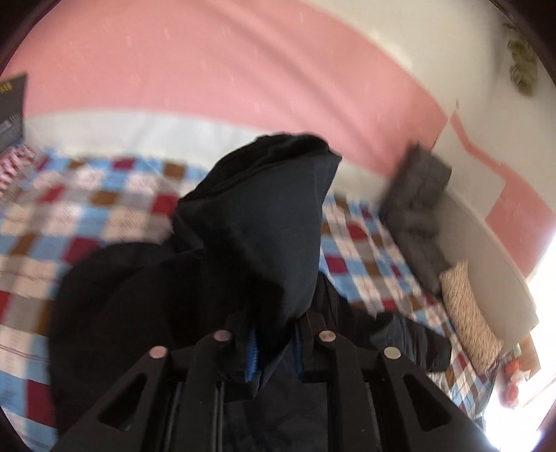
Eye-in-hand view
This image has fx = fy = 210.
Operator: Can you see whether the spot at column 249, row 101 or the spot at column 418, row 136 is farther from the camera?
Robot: The spot at column 418, row 136
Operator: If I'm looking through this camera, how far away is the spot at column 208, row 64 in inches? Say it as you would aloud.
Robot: Fifteen inches
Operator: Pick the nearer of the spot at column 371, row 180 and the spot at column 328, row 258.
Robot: The spot at column 328, row 258
